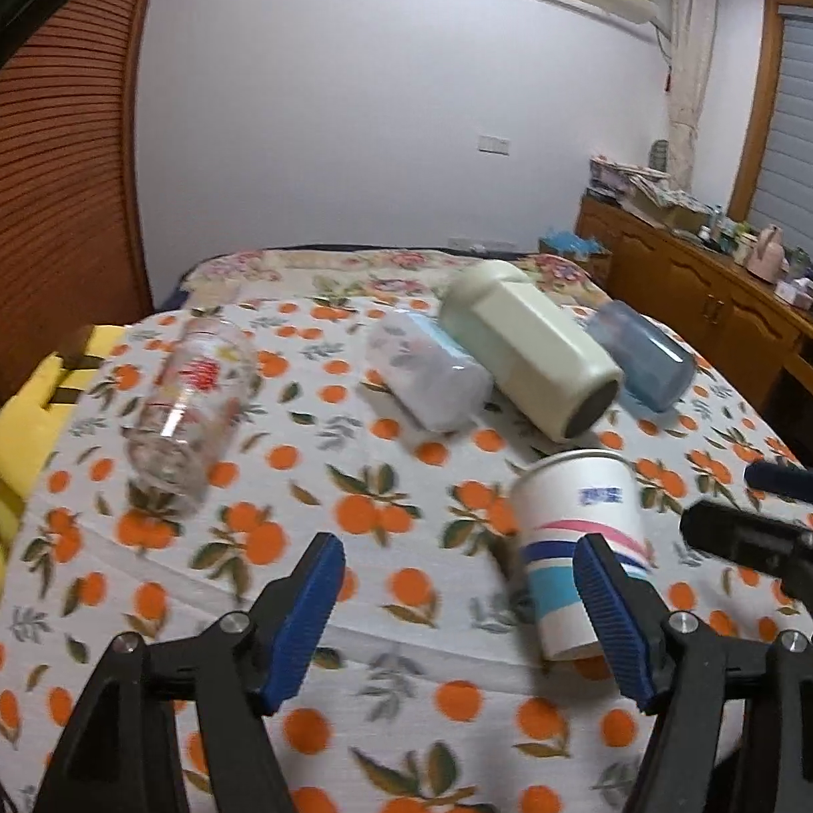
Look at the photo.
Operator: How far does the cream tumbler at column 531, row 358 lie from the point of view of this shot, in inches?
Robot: 10.3 inches
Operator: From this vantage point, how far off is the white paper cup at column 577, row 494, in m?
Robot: 0.173 metres
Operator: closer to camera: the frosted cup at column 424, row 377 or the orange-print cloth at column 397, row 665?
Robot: the orange-print cloth
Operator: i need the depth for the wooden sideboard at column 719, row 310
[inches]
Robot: 52.1 inches
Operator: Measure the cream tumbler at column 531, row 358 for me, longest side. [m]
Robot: 0.148 metres
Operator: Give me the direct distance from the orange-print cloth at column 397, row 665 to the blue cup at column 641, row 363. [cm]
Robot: 29.7 centimetres
